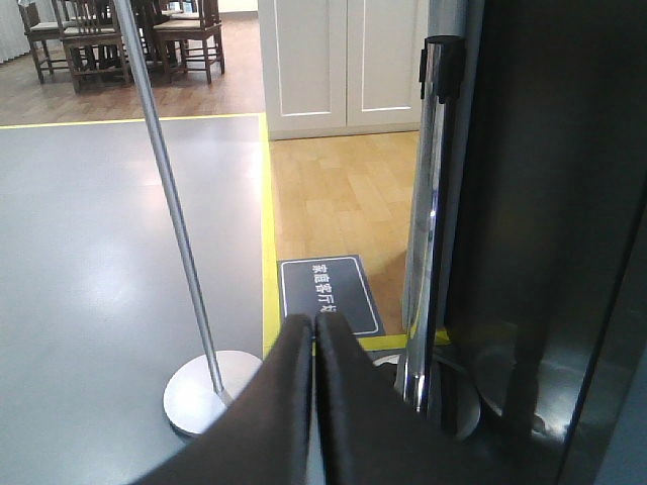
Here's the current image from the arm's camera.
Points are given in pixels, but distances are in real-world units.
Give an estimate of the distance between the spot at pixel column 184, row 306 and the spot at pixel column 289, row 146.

about 150.3 cm

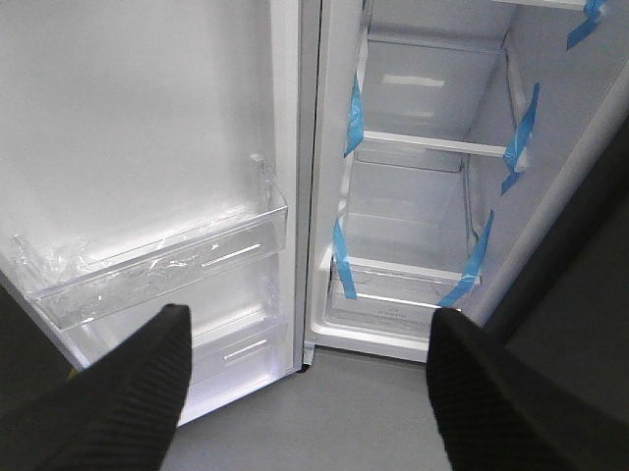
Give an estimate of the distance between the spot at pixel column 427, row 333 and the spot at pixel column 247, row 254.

about 68.6 cm

